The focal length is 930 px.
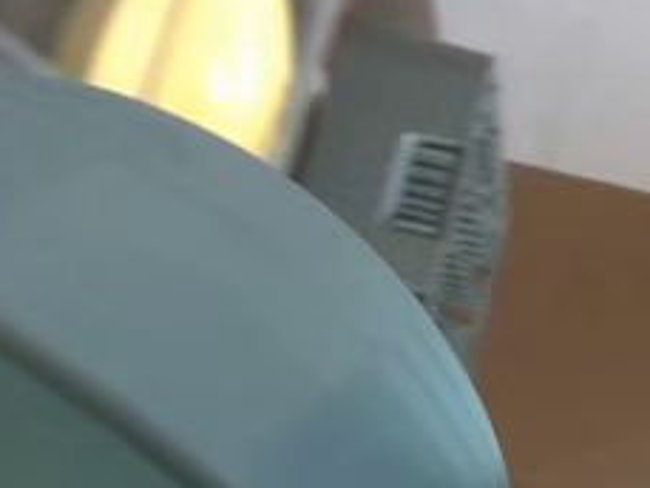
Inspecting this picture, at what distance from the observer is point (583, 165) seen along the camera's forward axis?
1.170m

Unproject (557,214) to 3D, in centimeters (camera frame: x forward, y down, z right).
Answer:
(121.5, -4.0, 31.5)

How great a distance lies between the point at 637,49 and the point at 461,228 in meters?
0.339

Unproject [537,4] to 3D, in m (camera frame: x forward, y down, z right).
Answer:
(0.806, -0.215, 0.191)

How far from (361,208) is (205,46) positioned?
218 millimetres

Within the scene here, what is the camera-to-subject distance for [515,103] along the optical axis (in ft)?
3.408

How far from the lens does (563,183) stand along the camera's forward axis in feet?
4.020

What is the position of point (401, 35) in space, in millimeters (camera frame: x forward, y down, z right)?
(599, -135, 51)

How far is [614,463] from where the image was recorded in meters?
1.117

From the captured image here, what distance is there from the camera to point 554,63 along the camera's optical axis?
0.910m

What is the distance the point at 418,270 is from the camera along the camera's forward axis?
1.854ft

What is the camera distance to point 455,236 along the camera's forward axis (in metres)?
0.601

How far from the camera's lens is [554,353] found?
116.8 cm

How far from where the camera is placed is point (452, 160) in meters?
0.574
